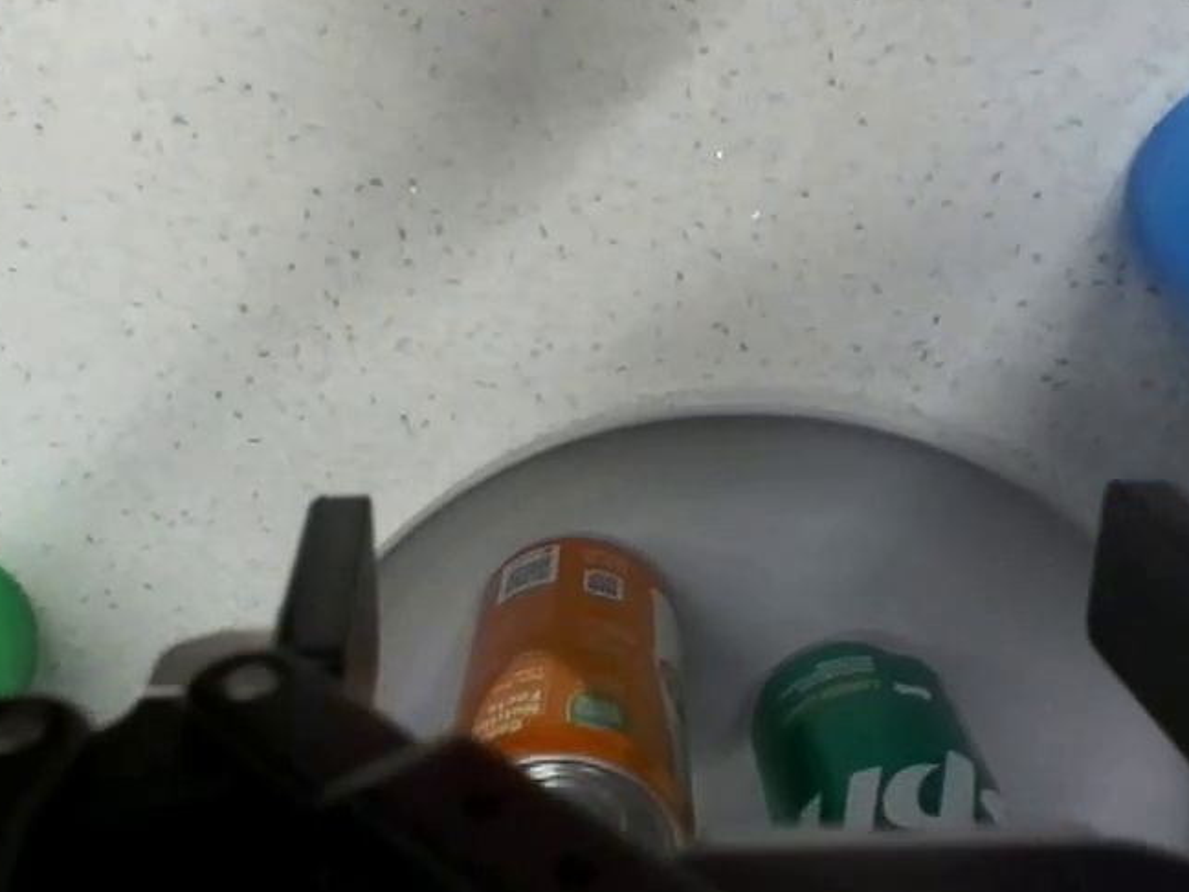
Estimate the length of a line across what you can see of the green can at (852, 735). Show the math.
Real span ≈ 5.7 cm
Endpoints: (751, 735), (967, 735)
Apparent span = 967 − 751 = 216 px
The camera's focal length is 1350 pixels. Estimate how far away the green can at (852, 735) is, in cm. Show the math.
Distance from the camera = focal length × real span ÷ apparent span = 1350 × 5.7 ÷ 216 = 35.6 cm
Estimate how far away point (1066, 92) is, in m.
0.321
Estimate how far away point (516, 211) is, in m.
0.340
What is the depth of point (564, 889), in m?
0.085
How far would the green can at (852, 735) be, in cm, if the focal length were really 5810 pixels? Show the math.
Distance from the camera = focal length × real span ÷ apparent span = 5810 × 5.7 ÷ 216 = 153.3 cm
